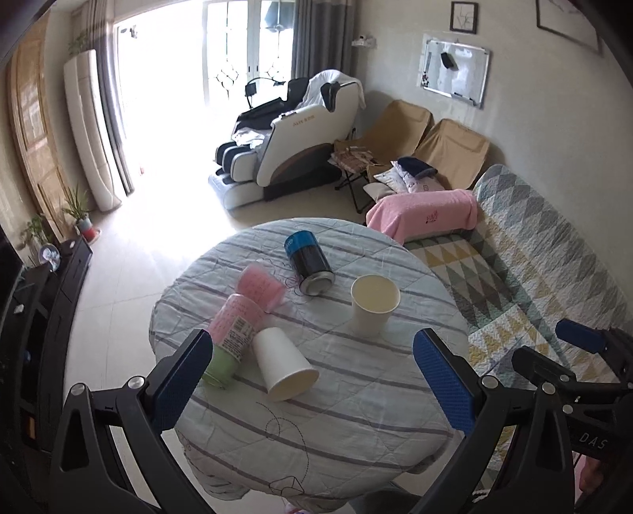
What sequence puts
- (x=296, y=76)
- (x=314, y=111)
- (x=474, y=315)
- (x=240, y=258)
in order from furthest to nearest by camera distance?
1. (x=296, y=76)
2. (x=314, y=111)
3. (x=474, y=315)
4. (x=240, y=258)

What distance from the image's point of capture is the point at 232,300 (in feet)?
1.14

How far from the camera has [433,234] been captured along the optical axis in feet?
3.62

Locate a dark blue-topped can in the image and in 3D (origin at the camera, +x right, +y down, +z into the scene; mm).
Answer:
[310,263], at (0, 6, 419)

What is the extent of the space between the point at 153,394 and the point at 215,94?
9.648ft

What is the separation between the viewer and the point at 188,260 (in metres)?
1.47

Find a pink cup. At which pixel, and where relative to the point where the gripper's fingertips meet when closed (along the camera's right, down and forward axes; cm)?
(260,285), offset (-8.0, 0.6, 25.3)

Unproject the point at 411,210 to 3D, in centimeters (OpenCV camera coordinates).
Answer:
(42.6, -21.1, 96.1)

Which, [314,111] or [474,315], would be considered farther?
[314,111]

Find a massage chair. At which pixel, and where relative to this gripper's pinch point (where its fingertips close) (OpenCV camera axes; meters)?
(285, 146), offset (-0.187, -0.870, 1.521)

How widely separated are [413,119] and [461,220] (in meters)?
1.03

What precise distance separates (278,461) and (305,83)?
8.400 feet

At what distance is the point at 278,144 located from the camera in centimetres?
159.7

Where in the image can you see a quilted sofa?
[534, 257]

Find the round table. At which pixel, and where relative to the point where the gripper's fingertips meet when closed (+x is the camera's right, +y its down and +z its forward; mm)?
[356, 415], offset (64, 185, 160)

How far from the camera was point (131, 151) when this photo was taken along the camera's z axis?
2.04 metres

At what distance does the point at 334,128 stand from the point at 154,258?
1738mm

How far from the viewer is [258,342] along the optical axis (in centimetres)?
31.9

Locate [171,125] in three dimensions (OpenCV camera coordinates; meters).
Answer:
(-1.683, -1.630, 2.269)

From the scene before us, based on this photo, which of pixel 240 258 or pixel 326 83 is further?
pixel 326 83

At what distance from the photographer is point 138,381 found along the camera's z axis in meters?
0.06

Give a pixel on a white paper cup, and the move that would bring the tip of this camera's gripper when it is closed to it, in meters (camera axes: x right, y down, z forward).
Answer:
(284, 369), offset (-0.032, 0.097, 0.144)

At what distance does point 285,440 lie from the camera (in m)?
0.26
